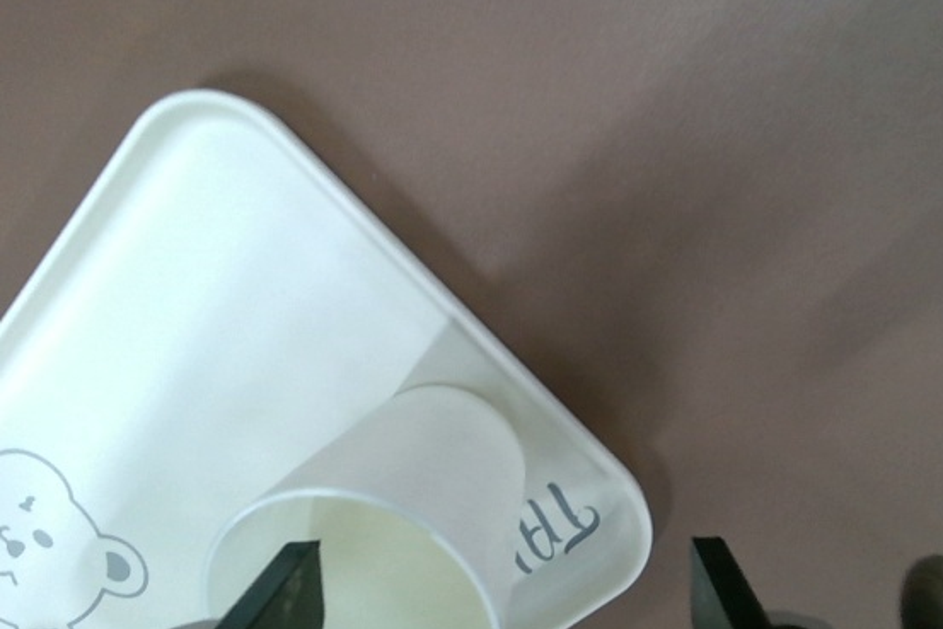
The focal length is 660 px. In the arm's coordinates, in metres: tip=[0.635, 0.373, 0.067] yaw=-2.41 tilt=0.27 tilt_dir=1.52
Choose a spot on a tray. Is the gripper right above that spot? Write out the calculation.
Tray: at (188, 294)
Spot straight below the gripper: (505, 553)
Offset right in the image ≈ -0.129 m
Offset up in the image ≈ 0.045 m
Image right, in the arm's axes = (cos(yaw), sin(yaw)) = (cos(-2.41), sin(-2.41)) = (-0.744, -0.668)
Image up, in the arm's axes = (-sin(yaw), cos(yaw)) = (0.668, -0.744)
Move = offset right · image right + offset up · image up = -0.129 · (-0.744, -0.668) + 0.045 · (0.668, -0.744) = (0.126, 0.053) m
Goal = tip + move = (0.635, 0.373) + (0.126, 0.053) = (0.761, 0.426) m
Length of the move = √(0.126² + 0.053²) = 0.137 m
Lined up (within 0.02 m)? 0.137 ≥ 0.02, so no
